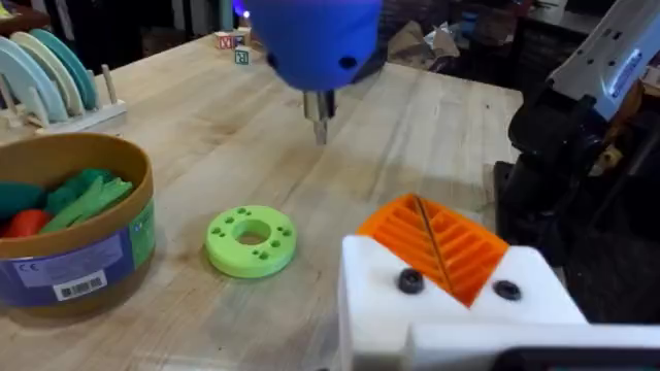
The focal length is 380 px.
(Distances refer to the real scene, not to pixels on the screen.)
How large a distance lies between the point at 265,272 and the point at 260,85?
0.479m

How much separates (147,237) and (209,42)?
0.722 meters

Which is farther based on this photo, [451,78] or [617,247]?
[617,247]

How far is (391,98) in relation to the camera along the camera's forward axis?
75.9cm

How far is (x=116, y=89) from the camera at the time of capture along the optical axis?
0.646m

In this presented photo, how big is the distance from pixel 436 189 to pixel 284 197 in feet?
0.688

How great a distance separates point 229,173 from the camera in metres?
0.484

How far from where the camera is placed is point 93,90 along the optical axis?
20.34 inches

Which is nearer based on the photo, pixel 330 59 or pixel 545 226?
pixel 330 59

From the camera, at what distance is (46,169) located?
336 mm

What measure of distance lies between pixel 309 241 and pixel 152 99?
41.1 cm

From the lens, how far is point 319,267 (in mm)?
373

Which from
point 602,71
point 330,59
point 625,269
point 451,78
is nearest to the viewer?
point 330,59

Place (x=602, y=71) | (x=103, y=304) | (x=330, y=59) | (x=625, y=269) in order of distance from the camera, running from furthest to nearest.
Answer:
(x=625, y=269)
(x=602, y=71)
(x=103, y=304)
(x=330, y=59)

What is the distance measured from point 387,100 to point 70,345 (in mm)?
632

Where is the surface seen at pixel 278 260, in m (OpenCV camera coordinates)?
(-0.045, 0.066, 0.351)

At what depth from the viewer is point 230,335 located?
0.996 ft

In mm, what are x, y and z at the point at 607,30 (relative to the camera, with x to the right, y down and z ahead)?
(285, -162, 381)

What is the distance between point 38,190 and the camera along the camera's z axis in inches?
12.53

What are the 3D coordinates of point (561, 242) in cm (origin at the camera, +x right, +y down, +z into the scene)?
(27.3, 6.2, 43.7)

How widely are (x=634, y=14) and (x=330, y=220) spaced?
0.363 metres

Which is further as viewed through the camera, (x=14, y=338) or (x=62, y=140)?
(x=62, y=140)

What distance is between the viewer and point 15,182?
0.301 m
